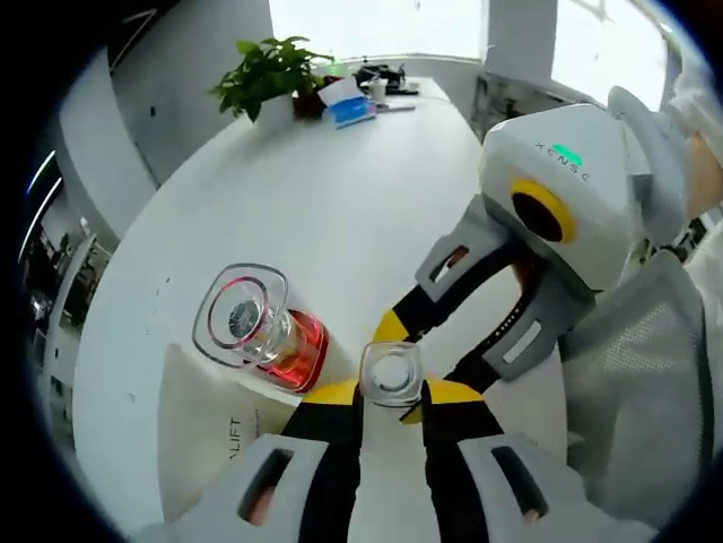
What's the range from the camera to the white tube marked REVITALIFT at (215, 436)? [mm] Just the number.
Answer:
43
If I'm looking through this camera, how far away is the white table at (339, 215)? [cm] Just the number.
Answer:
33.9
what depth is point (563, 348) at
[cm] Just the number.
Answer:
20.5
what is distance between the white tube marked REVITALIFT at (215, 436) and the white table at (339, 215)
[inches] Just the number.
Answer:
12.9
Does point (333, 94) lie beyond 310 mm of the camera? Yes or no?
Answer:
Yes
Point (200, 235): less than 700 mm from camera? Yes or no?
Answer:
Yes
